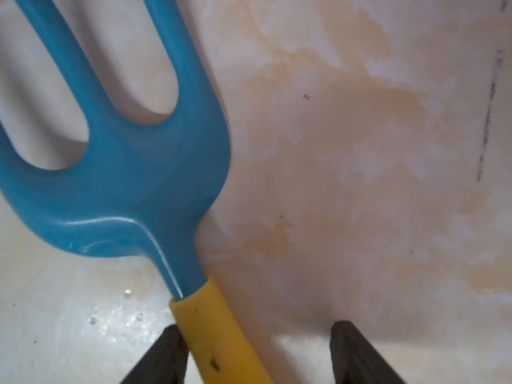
Query: Quick one: depth of the rake at (128, 181)?
(a) 8.1 centimetres
(b) 16.9 centimetres
Result: (a) 8.1 centimetres
Query: am I lined up on the rake at (128, 181) to within 3 centimetres
(a) Yes
(b) No
Result: (b) No
